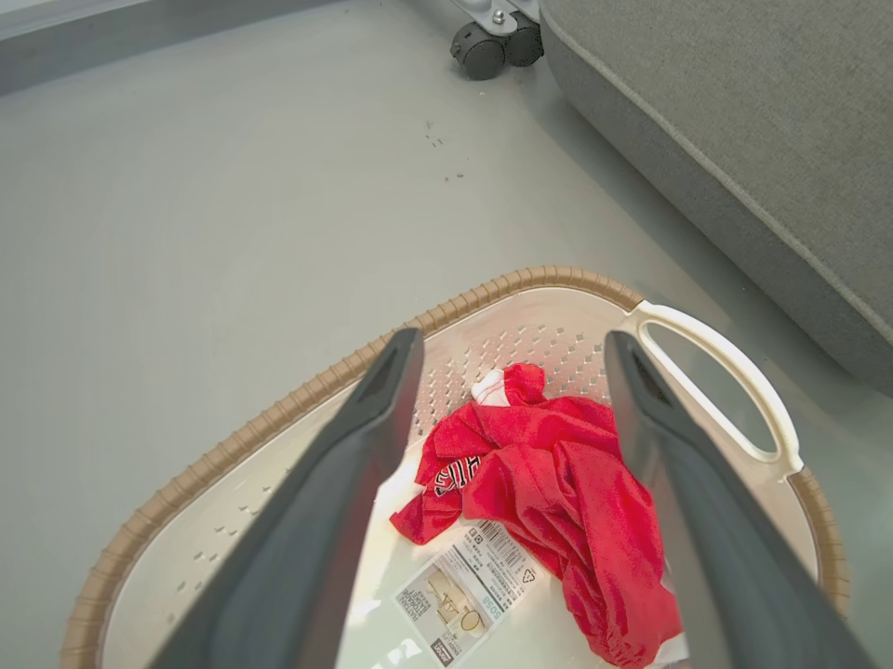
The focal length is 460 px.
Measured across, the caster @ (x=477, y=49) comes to 6cm.
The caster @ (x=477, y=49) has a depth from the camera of 51cm.
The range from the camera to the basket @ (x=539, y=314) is 27cm.
